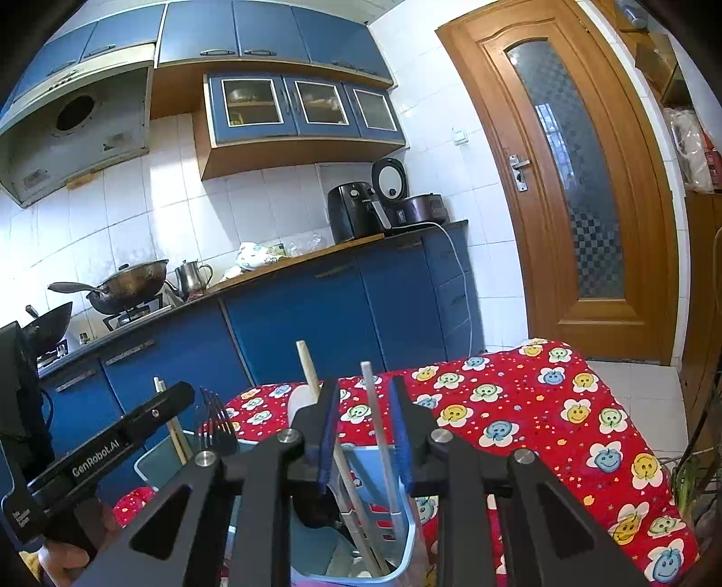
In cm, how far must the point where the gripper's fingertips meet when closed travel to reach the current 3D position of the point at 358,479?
5.5

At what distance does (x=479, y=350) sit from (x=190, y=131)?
77.29 inches

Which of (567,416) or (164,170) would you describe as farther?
(164,170)

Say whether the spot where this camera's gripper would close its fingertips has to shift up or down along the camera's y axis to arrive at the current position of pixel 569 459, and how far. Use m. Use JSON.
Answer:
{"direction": "down", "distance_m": 0.083}

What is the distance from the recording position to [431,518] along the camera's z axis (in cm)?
16.1

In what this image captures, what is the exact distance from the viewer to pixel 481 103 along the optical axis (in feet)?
3.215

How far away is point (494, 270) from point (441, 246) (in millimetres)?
352

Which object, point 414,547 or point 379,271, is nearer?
point 414,547

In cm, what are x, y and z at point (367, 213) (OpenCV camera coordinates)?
(2.6, -44.6, 118.2)

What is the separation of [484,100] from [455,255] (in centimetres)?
84.9

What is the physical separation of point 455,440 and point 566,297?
138.2cm

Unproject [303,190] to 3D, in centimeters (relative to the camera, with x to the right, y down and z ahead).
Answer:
(-30.7, -64.9, 133.9)

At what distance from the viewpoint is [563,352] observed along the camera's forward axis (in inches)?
11.95

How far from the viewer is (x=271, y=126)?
897 millimetres

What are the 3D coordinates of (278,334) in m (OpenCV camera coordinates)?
(-0.237, 0.060, 0.761)

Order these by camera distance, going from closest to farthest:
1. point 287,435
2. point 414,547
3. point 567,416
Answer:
point 287,435 < point 414,547 < point 567,416

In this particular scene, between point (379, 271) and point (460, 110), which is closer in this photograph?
point (379, 271)

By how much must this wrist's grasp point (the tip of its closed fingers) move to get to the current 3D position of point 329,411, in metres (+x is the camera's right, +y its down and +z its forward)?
(-0.012, -0.003, -0.038)

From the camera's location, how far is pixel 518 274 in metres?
1.247

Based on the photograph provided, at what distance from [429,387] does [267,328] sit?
53.1 centimetres

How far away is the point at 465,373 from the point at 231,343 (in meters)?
0.587

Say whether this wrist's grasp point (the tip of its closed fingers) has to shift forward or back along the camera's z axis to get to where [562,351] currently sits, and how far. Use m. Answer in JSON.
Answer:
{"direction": "forward", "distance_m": 0.179}

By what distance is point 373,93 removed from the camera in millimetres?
1235

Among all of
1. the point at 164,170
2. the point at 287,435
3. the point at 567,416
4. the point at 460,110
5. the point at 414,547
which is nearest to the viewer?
the point at 287,435

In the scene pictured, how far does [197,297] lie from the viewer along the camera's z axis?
0.623 meters

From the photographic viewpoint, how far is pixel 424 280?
1169mm

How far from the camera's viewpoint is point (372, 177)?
1.369 meters
